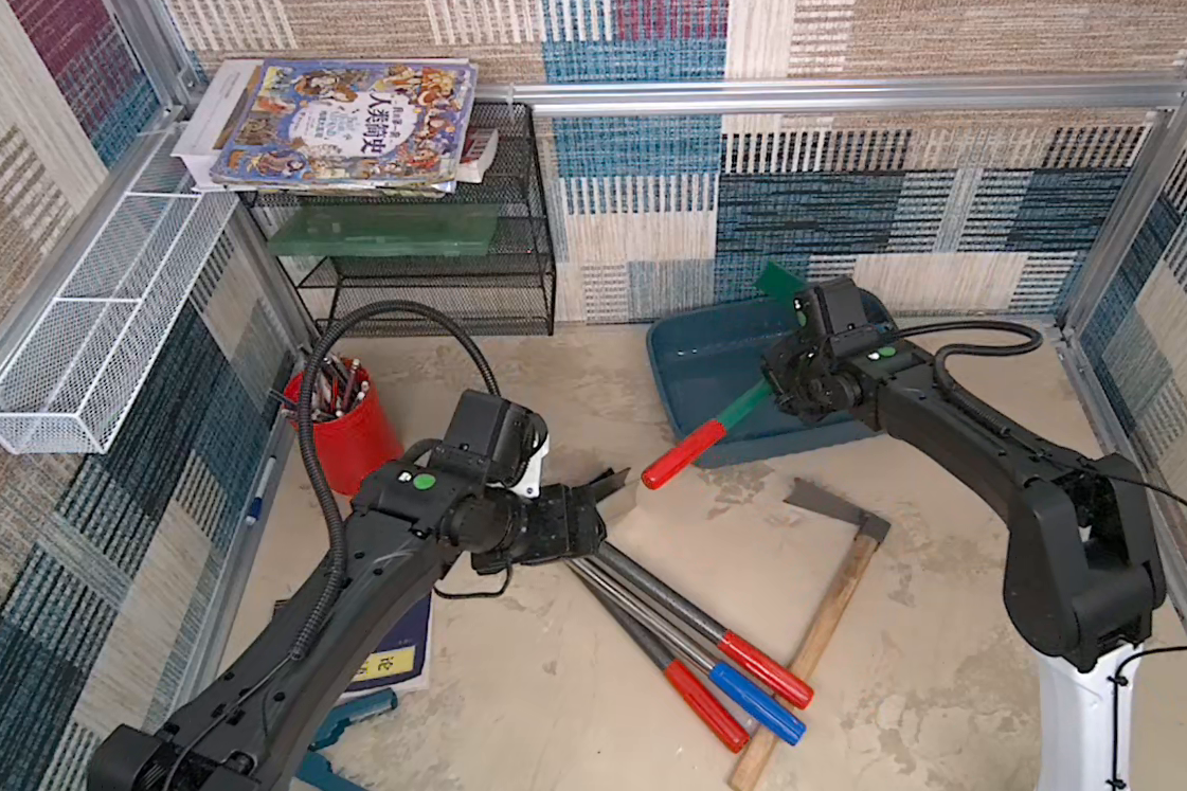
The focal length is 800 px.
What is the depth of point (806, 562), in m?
0.975
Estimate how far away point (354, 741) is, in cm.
85.6
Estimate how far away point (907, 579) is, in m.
0.971
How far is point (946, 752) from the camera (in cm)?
84.5
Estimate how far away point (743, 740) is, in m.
0.835
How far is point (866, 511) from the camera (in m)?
0.996
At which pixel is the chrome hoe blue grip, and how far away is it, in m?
(757, 702), 0.821 m
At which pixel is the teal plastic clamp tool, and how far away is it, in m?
(320, 772), 0.819 m
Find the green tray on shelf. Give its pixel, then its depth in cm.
(309, 229), 101.0 cm
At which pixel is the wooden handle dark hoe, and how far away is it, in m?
(871, 529), 0.982 m
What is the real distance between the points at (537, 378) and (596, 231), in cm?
22.9
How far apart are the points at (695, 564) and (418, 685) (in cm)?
34.0
